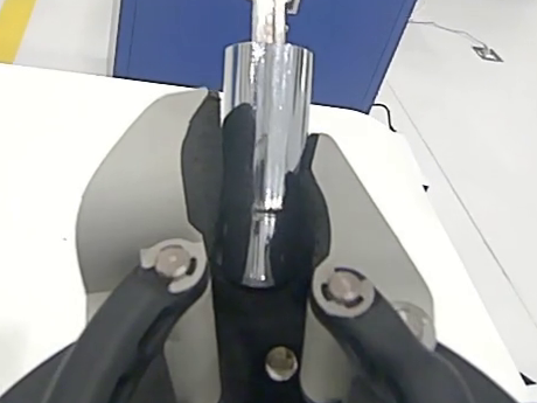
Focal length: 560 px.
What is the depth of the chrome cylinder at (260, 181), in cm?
11.2
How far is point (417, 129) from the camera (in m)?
2.054
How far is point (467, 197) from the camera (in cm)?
177.8
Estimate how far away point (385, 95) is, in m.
2.199
